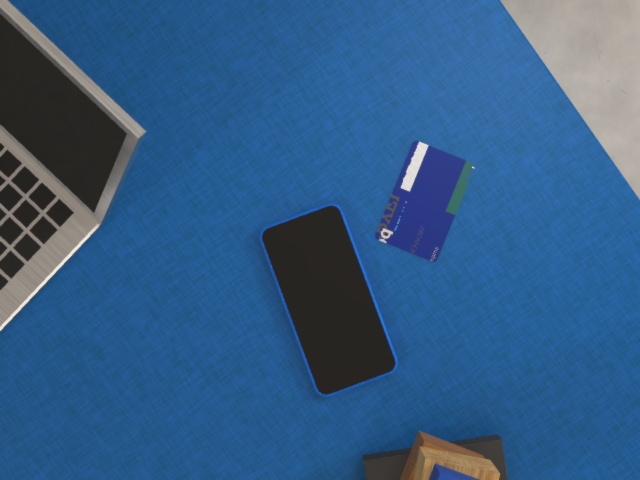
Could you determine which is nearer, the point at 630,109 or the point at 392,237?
the point at 392,237

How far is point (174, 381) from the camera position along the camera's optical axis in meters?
1.058

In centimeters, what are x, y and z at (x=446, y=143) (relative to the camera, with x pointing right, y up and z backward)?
(10.2, 7.8, -105.6)

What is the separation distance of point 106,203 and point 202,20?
0.565ft

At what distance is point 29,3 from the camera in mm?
1055

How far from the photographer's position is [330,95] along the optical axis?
1.056 m

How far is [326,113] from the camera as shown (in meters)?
1.056

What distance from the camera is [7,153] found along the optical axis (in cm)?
104.3

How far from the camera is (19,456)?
1059mm

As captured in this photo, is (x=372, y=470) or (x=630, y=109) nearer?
(x=372, y=470)

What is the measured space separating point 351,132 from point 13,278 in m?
0.295

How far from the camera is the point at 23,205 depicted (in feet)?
3.425

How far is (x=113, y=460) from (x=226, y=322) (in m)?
0.145

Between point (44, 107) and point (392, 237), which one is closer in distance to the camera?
point (44, 107)

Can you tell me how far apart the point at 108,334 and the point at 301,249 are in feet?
0.561

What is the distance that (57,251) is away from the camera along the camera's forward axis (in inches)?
41.15

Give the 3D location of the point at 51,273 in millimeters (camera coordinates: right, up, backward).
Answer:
(-215, -27, -1046)
